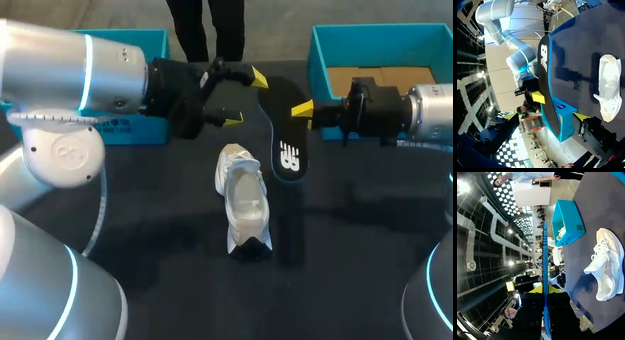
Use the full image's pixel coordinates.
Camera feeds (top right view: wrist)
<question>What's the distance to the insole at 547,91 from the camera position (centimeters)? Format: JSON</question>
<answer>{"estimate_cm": 14.8}</answer>
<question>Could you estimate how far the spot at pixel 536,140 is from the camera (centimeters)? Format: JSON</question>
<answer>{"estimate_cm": 603.1}</answer>
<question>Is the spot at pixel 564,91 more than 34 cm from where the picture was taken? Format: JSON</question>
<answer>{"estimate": true}</answer>
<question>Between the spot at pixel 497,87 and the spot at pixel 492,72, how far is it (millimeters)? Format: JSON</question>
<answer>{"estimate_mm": 482}</answer>
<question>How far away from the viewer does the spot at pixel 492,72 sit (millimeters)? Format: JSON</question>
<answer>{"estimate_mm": 1807}</answer>
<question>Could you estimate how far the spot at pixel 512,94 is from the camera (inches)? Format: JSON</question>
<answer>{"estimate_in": 90.4}</answer>
